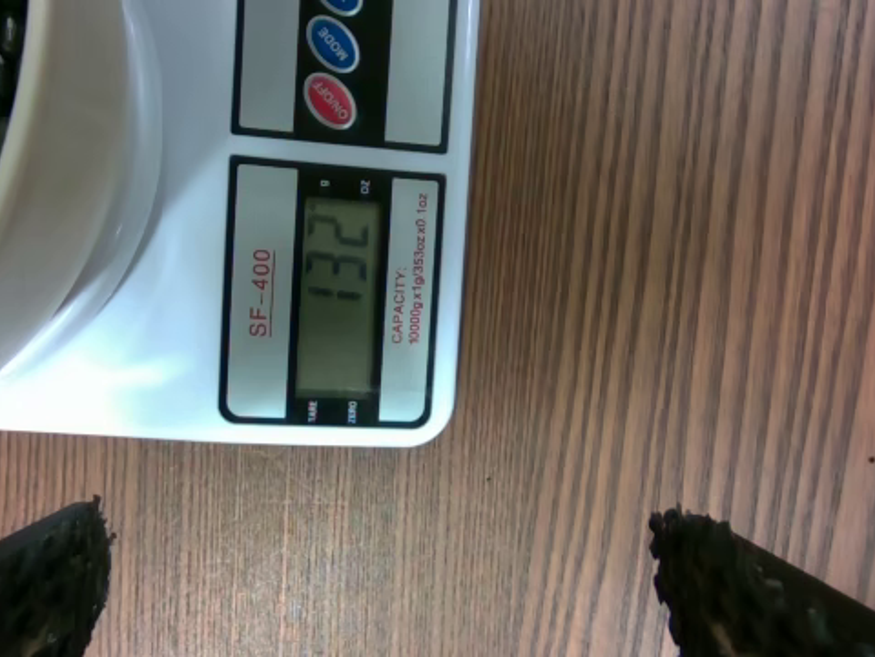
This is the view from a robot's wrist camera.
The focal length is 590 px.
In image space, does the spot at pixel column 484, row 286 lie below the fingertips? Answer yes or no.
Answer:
No.
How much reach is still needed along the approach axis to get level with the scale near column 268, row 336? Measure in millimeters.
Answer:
Roughly 66mm ahead of the tips.
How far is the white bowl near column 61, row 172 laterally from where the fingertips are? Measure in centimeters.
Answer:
Roughly 4.5cm left.
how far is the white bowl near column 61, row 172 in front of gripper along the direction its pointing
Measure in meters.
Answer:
I'd say 0.011m.
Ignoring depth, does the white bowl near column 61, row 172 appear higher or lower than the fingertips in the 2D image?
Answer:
The white bowl near column 61, row 172 is higher in the 2D image.
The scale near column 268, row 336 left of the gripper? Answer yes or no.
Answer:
Yes
